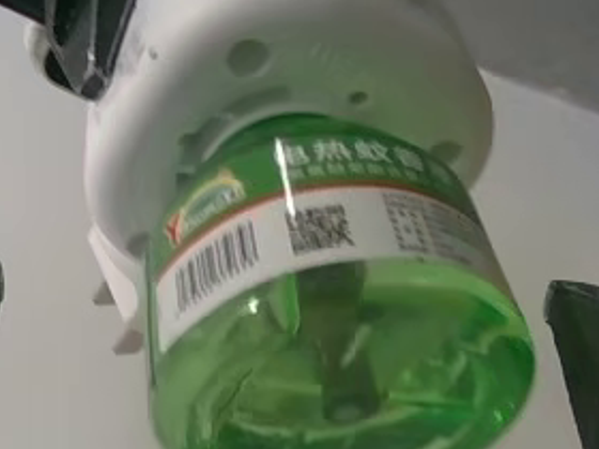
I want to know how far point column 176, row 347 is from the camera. 9.3 cm
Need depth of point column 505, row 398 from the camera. 10.7 cm
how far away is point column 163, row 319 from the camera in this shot 9.7 cm
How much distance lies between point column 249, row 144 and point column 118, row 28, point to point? 3.5 cm
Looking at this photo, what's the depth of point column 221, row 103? 11.1 cm
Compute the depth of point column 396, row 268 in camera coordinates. 9.2 cm
